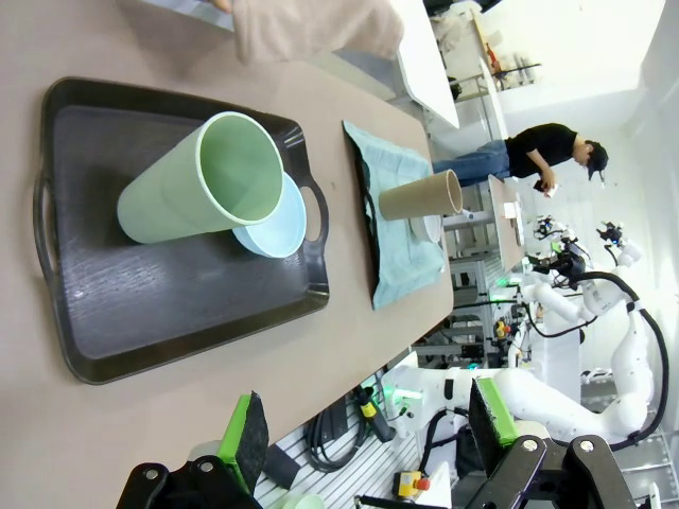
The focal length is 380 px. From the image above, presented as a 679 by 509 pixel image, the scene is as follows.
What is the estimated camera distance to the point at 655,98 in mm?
2948

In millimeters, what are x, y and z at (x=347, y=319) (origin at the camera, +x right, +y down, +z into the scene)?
(3, 77, 666)

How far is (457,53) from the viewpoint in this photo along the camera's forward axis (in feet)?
12.586

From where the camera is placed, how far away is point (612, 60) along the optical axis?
10.187ft

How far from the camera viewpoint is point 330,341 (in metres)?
0.616

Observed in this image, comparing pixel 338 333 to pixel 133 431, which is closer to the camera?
pixel 133 431

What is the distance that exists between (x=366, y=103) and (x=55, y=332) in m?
0.751

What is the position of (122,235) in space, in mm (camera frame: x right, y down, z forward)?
(-219, -39, 333)

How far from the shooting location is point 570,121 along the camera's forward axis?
11.928 feet

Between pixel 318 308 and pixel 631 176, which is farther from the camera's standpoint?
pixel 631 176

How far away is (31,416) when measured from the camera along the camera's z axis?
23.1 cm

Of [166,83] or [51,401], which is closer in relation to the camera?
[51,401]

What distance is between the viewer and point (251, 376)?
0.469 meters

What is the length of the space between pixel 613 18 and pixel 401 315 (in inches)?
188.51

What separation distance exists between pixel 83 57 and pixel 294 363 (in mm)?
476

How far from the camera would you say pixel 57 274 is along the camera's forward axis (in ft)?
0.888

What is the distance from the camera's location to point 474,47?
3715 mm

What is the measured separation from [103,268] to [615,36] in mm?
5089

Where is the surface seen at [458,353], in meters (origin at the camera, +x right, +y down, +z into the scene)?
(0.812, 0.559, 2.636)

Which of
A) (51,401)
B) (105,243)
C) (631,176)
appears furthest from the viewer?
(631,176)

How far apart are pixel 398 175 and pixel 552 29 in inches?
169.40

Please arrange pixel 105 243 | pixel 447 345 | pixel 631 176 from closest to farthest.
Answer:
pixel 105 243, pixel 447 345, pixel 631 176

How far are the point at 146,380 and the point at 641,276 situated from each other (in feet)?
16.052
